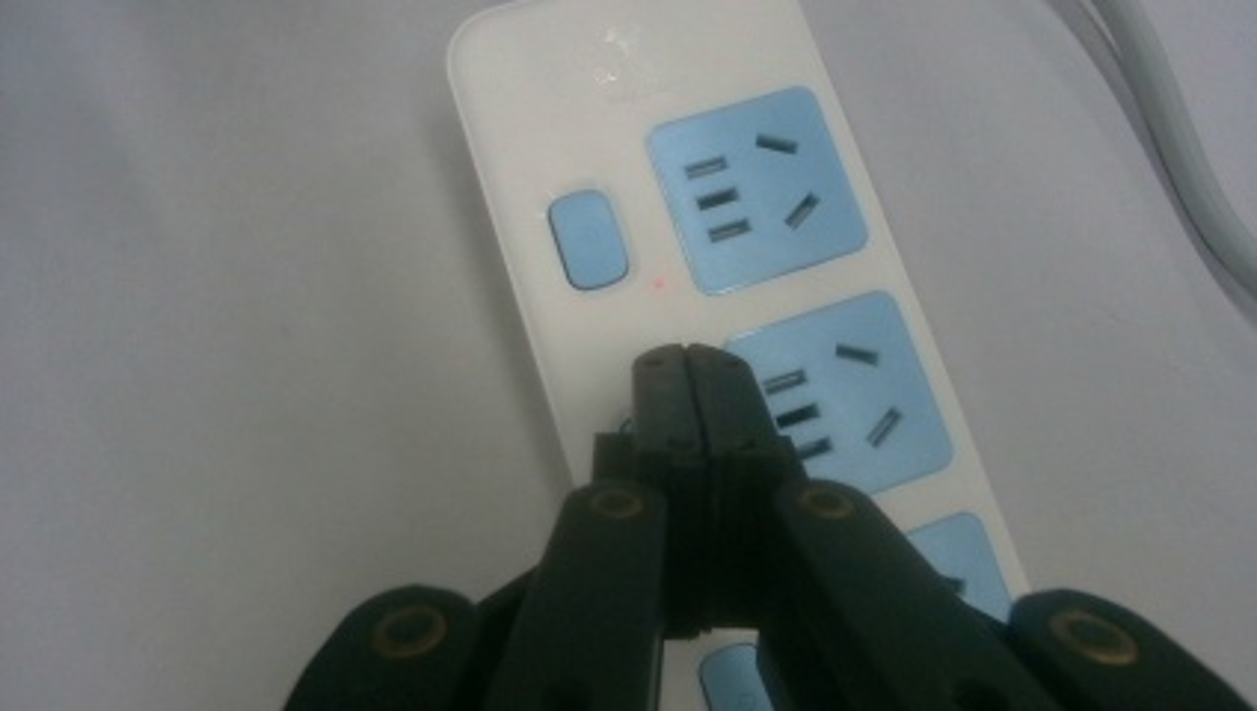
- What's your best estimate of how long the blue switch button is?
- 1.8 cm
- What's the straight distance from the blue switch button at [582, 223] over to the power strip at [686, 211]?
- 1.9 cm
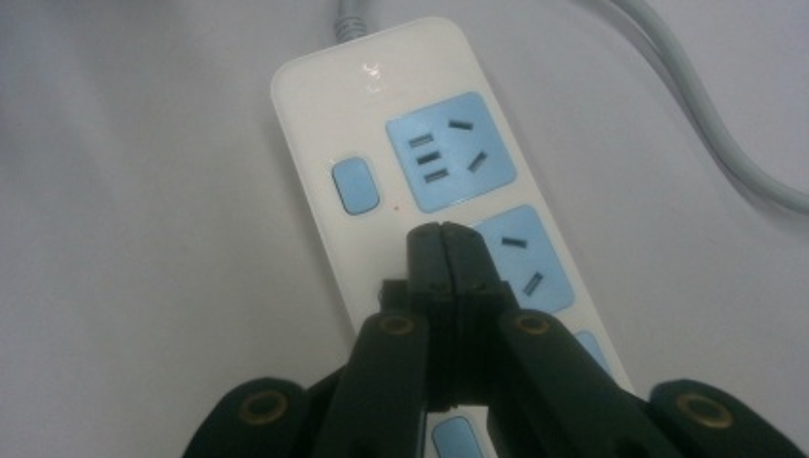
- What's the straight distance from the power strip at [405, 147] over to the blue switch button at [350, 172]?
- 1.9 cm
